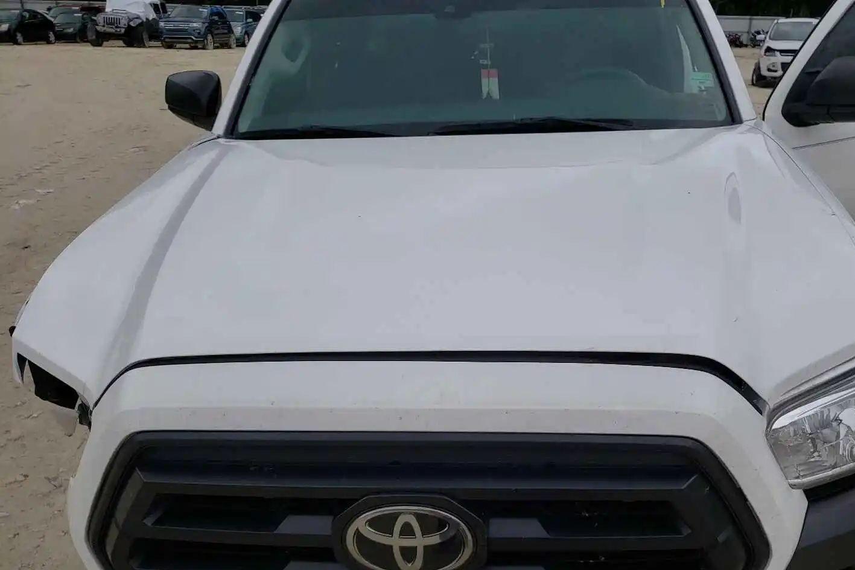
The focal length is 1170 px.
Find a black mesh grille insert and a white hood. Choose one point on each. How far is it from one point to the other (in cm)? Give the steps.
Black mesh grille insert: at (516, 491), depth ≈ 190.8 cm
White hood: at (466, 254), depth ≈ 217.1 cm
Difference across the image ≈ 41.7 cm
Depth difference = 217.1 - 190.8 = 26.3 cm
Total distance = √(difference across the image² + depth difference²) = √(41.7² + 26.3²) = 49.3 cm
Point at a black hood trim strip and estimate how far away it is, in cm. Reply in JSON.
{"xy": [468, 355], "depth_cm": 195.7}
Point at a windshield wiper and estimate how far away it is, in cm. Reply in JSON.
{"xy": [537, 125], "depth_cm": 289.1}
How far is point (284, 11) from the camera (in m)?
3.407
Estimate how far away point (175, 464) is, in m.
1.994
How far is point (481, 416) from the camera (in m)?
1.896
